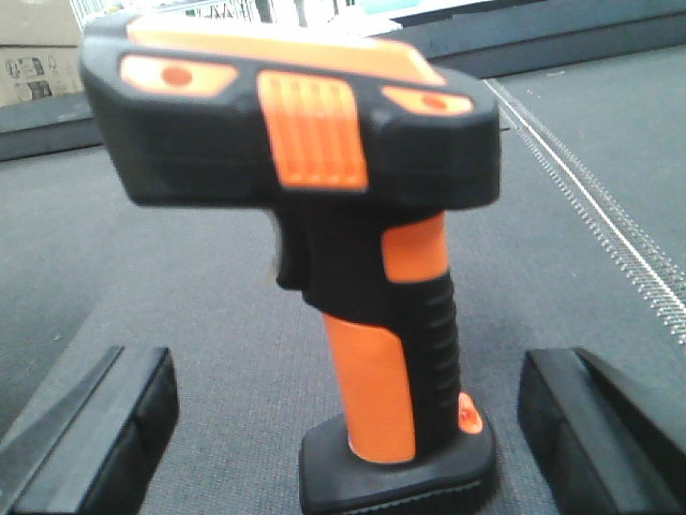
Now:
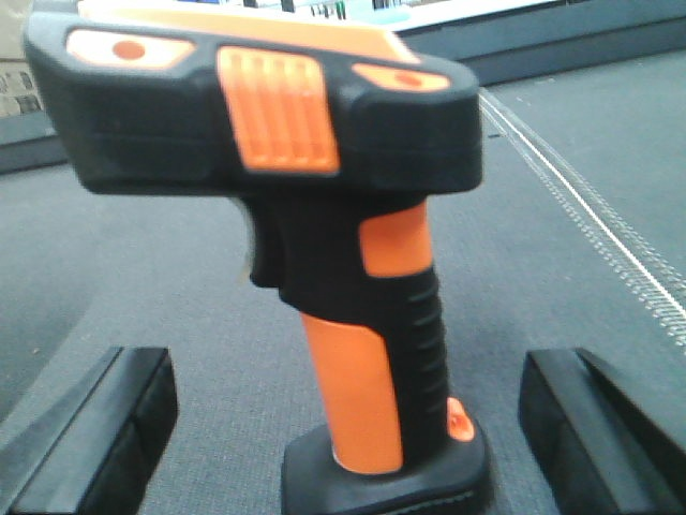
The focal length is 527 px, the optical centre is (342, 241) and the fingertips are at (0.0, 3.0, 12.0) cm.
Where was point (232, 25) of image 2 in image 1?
[269, 49]
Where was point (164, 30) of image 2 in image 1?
[208, 56]
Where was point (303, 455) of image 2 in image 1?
[320, 444]
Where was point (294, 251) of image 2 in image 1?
[319, 257]
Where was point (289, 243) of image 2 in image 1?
[316, 249]
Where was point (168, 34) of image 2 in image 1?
[212, 60]
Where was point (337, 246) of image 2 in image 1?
[361, 254]
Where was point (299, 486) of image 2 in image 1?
[317, 473]
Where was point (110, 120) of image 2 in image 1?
[161, 143]
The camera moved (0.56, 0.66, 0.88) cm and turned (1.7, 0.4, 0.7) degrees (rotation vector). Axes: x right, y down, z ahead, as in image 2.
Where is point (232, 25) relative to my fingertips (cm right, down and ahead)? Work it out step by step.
Same point in image 1: (269, 49)
Lens distortion: small
Without the rotation = (269, 49) rotated by (-1.7, -0.4, -0.7) degrees = (264, 67)
Parallax in y = 67 - 25 = 42 px
Pixels from centre = 67 - 241 = -174 px
Depth = (focal length · move down - pixels from centre · move ahead) / parallax = (527 · 0.66 - (-174) · 0.88) / 42 = (347.82 - (-153.12)) / 42 = 500.94 / 42 = 11.9 cm
Right of the camera = (x - centre x) · depth / focal length = (232 - 342) · 11.9 / 527 = -2.5 cm
Down from the camera = (y - centre y) · depth / focal length = (25 - 241) · 11.9 / 527 = -4.9 cm
Offset = (right, down, depth) - fingertips = (-2.5, -4.9, 11.9) - (0.0, 3.0, 12.0) = (-2.5, -7.9, -0.1) cm
If I closed now, would that point be between the fingertips? no
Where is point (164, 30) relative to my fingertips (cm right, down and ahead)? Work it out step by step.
Same point in image 1: (208, 56)
Lens distortion: small
Without the rotation = (208, 56) rotated by (-1.7, -0.4, -0.7) degrees = (203, 75)
Parallax in y = 75 - 30 = 45 px
Pixels from centre = 75 - 241 = -166 px
Depth = (focal length · move down - pixels from centre · move ahead) / parallax = (527 · 0.66 - (-166) · 0.88) / 45 = (347.82 - (-146.08)) / 45 = 493.9 / 45 = 11.0 cm
Right of the camera = (x - centre x) · depth / focal length = (164 - 342) · 11.0 / 527 = -3.7 cm
Down from the camera = (y - centre y) · depth / focal length = (30 - 241) · 11.0 / 527 = -4.4 cm
Offset = (right, down, depth) - fingertips = (-3.7, -4.4, 11.0) - (0.0, 3.0, 12.0) = (-3.7, -7.4, -1.0) cm
If I closed now, would that point be between the fingertips? no
